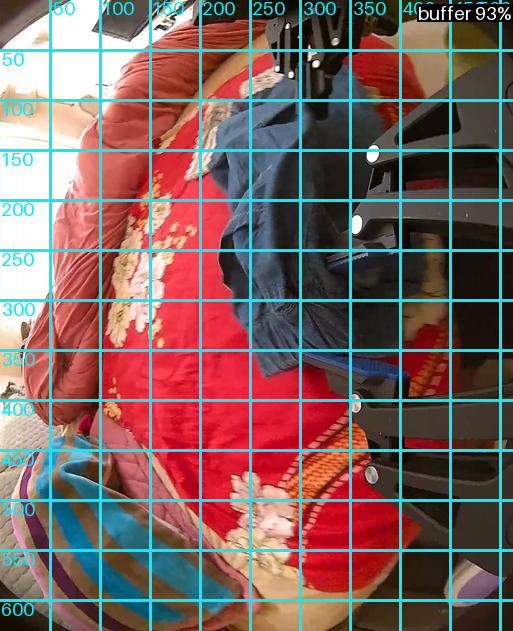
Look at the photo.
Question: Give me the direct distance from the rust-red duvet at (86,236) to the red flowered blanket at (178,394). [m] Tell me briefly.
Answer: Estimated: 0.569m.

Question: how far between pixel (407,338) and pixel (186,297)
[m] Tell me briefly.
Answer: Estimated: 0.285m.

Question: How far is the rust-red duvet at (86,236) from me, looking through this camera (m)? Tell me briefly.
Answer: The camera is 0.568m from the rust-red duvet at (86,236).

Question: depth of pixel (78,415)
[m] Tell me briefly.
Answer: I'd estimate 0.599m.

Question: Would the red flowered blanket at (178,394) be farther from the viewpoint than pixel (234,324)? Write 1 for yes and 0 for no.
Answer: 1

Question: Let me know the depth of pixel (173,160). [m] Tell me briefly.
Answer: The depth is 0.500m.

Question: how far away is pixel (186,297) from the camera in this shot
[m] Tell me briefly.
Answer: Roughly 0.341m.

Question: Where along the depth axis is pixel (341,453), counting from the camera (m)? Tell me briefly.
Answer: Its depth is about 0.157m.

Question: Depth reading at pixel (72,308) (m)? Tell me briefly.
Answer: Estimated at 0.566m.

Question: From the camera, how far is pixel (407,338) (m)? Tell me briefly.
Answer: Estimated at 0.144m.

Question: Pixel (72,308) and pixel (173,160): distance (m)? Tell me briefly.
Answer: Close to 0.497m.

